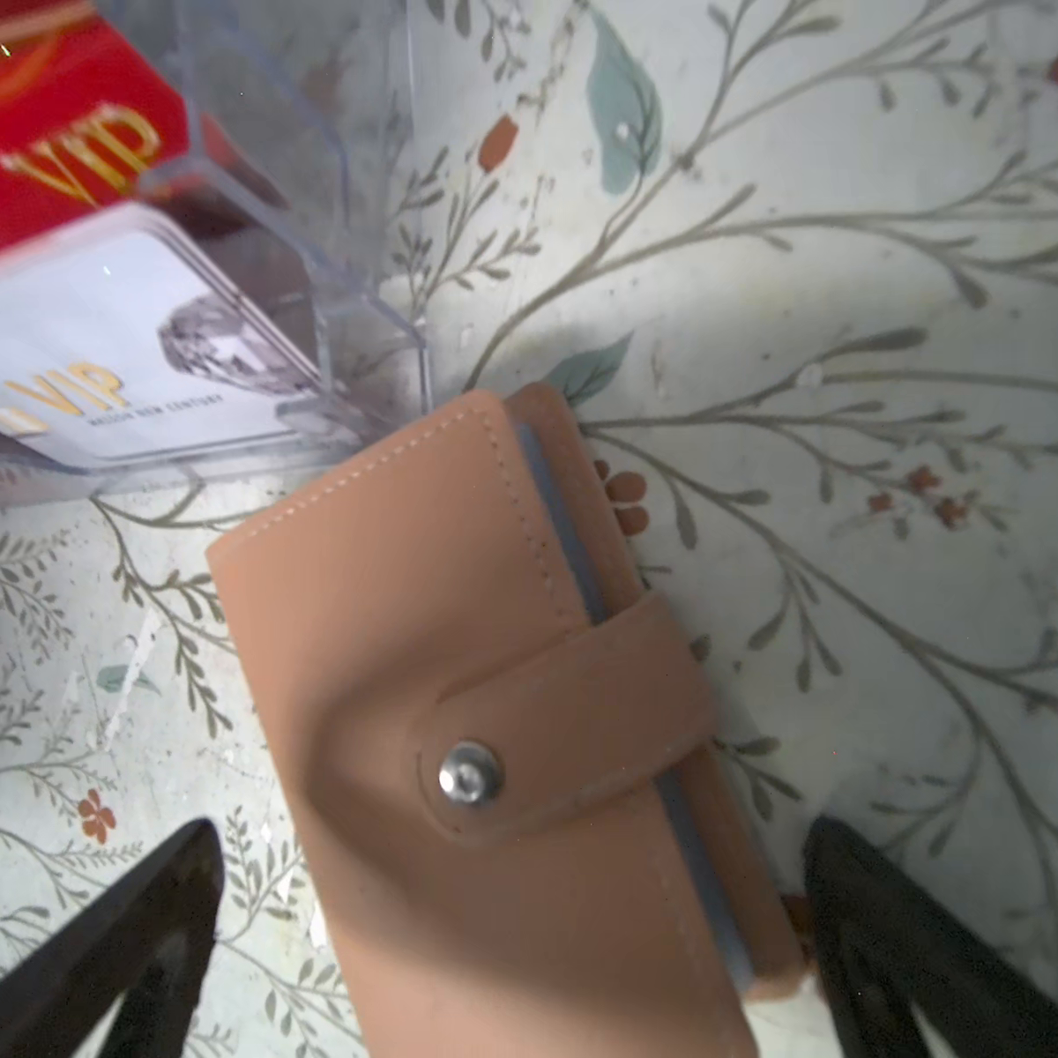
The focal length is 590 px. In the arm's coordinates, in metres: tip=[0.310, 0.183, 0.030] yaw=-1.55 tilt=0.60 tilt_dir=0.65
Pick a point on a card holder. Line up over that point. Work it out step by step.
Card holder: pixel (522, 935)
Going straight down, the gripper lands at: (510, 854)
Error right in the image ≈ 0.002 m
Error up in the image ≈ -0.011 m
Image right, in the arm's axes = (cos(yaw), sin(yaw)) = (cos(-1.55), sin(-1.55)) = (0.021, -1.000)
Image up, in the arm's axes = (-sin(yaw), cos(yaw)) = (1.000, 0.021)
Move = error right × image right + error up × image up = 0.002 × (0.021, -1.000) + (-0.011) × (1.000, 0.021) = (-0.011, -0.002) m
Target = tip + move = (0.310, 0.183) + (-0.011, -0.002) = (0.299, 0.181) m
Length of the move = √((-0.011)² + (-0.002)²) = 0.011 m
Lined up before the move (within 0.02 m)? 0.011 < 0.02, so yes
